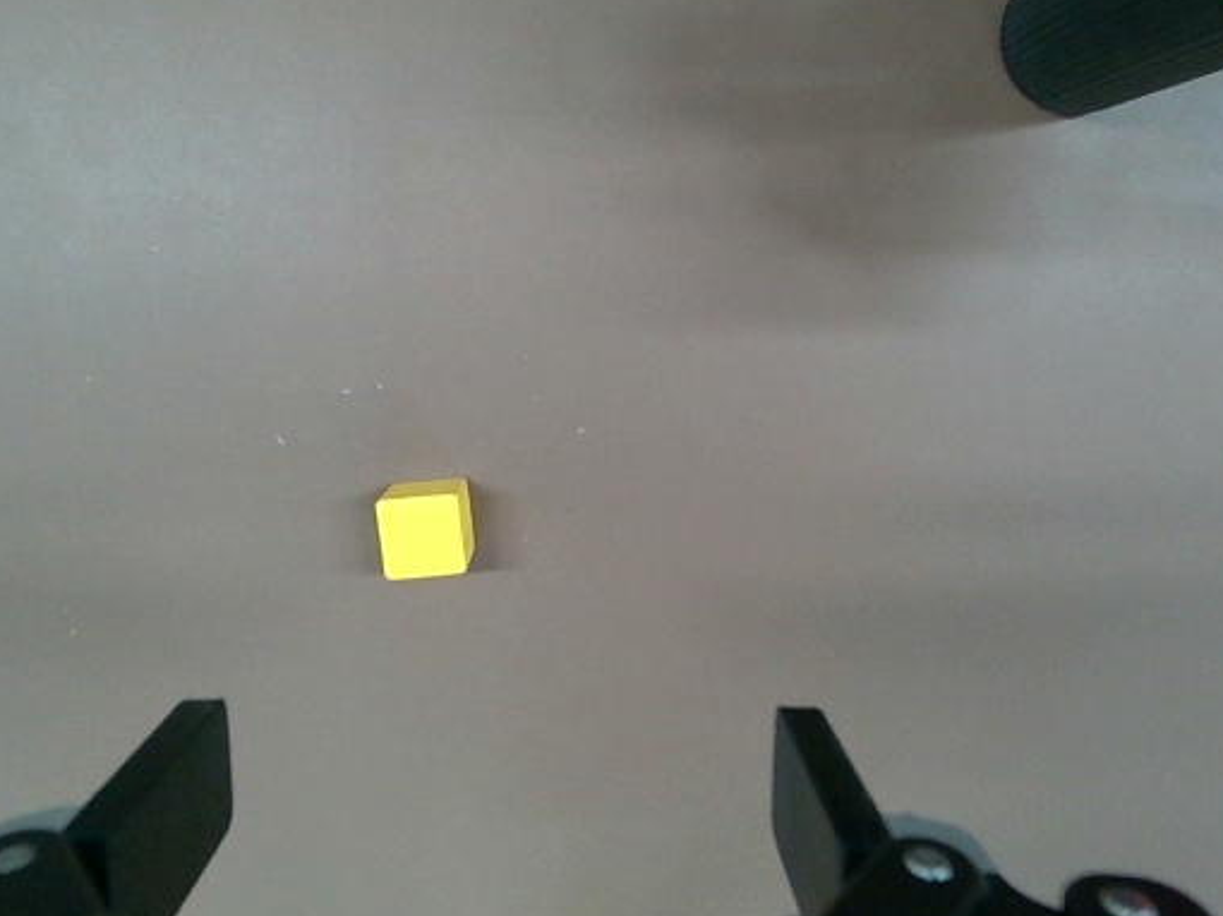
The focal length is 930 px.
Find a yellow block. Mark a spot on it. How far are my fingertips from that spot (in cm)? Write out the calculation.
Where the fingertips would meet: pixel (510, 730), depth: about 16.4 cm
Yellow block: pixel (425, 514), depth: about 55.0 cm
Ahead = object depth - fingertip depth = 55.0 - 16.4 = 38.6 cm
Right of the fingertips: about -7.6 cm
Down from the fingertips: about 1.3 cm
Distance = sqrt(ahead^2 + right^2 + down^2) = sqrt(38.6^2 + (-7.6)^2 + 1.3^2) = 39.4 cm
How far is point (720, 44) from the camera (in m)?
0.567
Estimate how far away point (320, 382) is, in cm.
59.4
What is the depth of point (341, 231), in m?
0.582
